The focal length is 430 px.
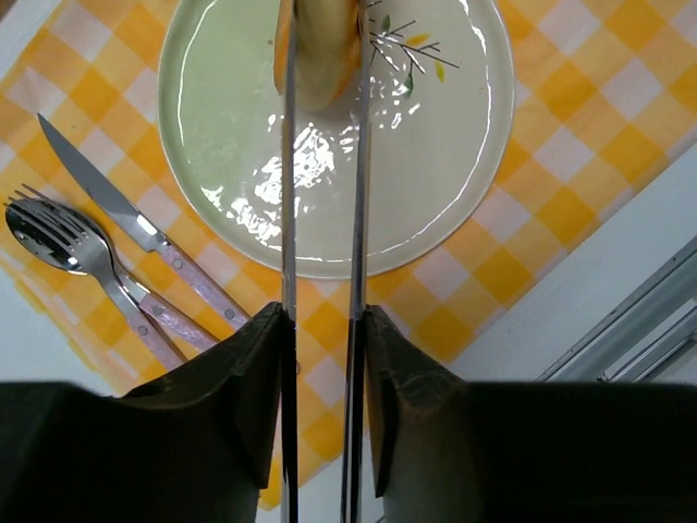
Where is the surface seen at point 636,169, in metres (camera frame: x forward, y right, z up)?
(0.249, 0.174, 0.057)

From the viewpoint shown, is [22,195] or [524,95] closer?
[524,95]

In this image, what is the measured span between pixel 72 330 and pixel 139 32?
196mm

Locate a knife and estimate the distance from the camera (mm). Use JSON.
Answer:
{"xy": [114, 207], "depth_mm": 274}

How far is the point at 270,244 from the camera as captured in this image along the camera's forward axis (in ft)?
0.873

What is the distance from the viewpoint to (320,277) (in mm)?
263

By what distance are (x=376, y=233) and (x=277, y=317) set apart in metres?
0.145

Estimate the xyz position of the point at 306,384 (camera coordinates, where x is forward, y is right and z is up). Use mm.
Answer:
(278, -22, -77)

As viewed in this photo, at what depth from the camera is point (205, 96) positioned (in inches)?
10.21

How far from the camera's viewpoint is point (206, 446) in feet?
0.193

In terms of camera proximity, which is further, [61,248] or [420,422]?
[61,248]

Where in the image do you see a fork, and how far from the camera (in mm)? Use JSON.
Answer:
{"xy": [65, 234], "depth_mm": 266}

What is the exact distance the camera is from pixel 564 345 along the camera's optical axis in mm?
272

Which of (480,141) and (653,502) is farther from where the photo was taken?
(480,141)

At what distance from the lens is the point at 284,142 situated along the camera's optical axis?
0.257 m

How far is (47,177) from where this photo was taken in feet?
0.900

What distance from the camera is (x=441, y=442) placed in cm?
3.7

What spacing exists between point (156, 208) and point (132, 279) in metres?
0.049

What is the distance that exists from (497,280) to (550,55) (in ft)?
0.440
